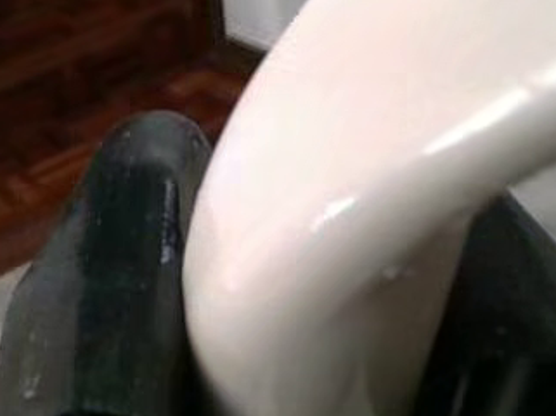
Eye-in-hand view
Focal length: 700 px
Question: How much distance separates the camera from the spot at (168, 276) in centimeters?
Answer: It's 6.3 centimetres away.

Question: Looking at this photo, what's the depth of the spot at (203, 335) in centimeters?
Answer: 6.0 centimetres from the camera.

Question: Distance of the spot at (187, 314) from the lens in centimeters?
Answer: Approximately 6.2 centimetres.

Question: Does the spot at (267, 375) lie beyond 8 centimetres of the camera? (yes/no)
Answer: no

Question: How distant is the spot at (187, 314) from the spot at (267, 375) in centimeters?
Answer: Straight line: 0.9 centimetres.

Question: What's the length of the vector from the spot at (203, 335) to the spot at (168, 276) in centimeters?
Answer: Roughly 0.7 centimetres in a straight line.

